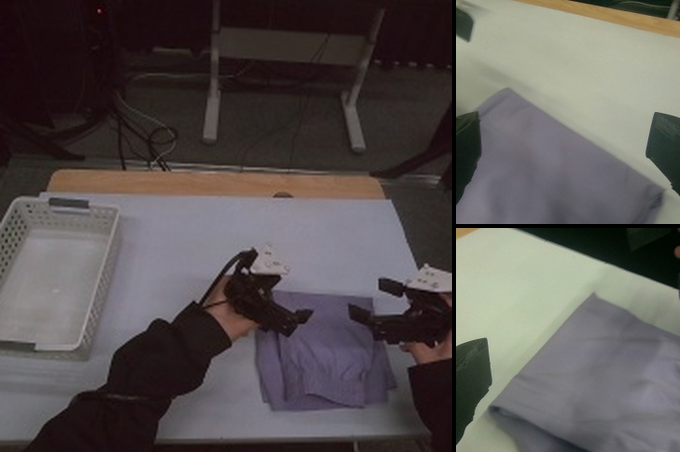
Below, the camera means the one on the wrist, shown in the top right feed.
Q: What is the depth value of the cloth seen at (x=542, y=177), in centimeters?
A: Its depth is about 20.4 centimeters.
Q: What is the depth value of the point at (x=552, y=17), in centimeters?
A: Its depth is about 42.6 centimeters.
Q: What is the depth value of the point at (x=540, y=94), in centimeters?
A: Its depth is about 27.9 centimeters.
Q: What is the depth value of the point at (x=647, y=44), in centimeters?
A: Its depth is about 34.9 centimeters.
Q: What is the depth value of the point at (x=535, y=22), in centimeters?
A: Its depth is about 41.4 centimeters.
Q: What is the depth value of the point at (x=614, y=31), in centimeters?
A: Its depth is about 37.9 centimeters.
